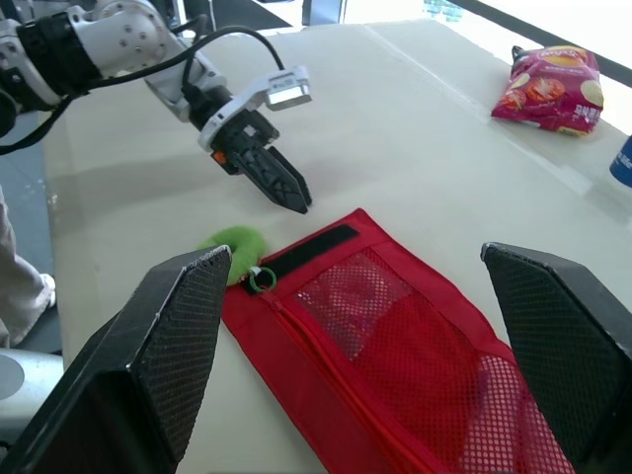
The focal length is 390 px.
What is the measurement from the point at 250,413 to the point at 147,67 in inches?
11.93

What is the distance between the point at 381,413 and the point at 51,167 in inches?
16.49

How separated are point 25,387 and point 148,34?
0.38 m

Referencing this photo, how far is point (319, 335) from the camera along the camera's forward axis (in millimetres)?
305

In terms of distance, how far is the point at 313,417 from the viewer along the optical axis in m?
0.27

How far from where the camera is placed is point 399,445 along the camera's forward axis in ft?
0.81

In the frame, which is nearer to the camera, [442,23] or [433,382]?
[433,382]

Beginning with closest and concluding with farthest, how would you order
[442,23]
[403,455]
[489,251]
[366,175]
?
[489,251]
[403,455]
[366,175]
[442,23]

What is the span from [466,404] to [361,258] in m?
0.15

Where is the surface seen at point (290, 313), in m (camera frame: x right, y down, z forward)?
(-0.020, 0.065, 0.318)

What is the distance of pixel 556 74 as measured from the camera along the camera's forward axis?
1.815ft

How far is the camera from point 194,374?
0.242 feet

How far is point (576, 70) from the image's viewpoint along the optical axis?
1.810 ft

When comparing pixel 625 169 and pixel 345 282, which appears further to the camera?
pixel 625 169

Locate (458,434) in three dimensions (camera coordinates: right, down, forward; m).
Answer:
(0.099, 0.136, 0.258)

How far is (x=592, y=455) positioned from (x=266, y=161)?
0.34m

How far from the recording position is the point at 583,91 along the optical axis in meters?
0.53

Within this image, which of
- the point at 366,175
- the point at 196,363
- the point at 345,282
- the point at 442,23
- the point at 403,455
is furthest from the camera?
the point at 442,23

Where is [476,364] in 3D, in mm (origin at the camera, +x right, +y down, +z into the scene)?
(124, 100, 292)

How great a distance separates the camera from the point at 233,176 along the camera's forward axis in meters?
0.43

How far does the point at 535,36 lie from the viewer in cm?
83.1

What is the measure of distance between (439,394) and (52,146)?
47.6 cm

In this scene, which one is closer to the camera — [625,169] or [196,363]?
[196,363]
